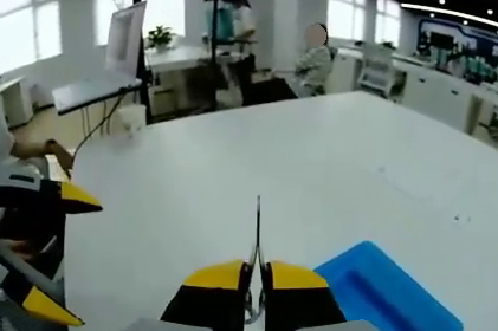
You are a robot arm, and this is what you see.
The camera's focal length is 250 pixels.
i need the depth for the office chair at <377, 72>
Around 260.3 centimetres.
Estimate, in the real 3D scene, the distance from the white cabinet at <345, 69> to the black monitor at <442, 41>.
Around 296.8 centimetres.
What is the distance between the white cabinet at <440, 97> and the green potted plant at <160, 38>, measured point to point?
Around 318.9 centimetres.
